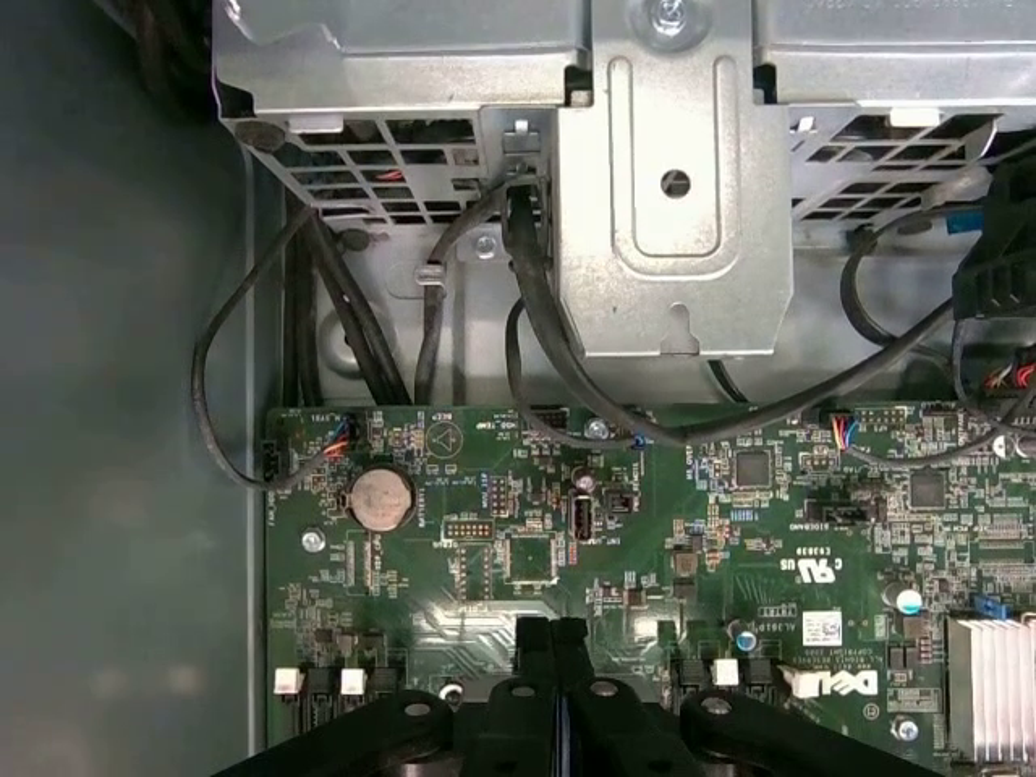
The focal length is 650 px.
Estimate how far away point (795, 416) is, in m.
0.21
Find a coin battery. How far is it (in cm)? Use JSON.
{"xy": [386, 501], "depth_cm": 20.7}
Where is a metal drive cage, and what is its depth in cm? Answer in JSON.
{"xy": [674, 161], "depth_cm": 13.2}
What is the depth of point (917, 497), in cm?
21.1
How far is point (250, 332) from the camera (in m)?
0.21
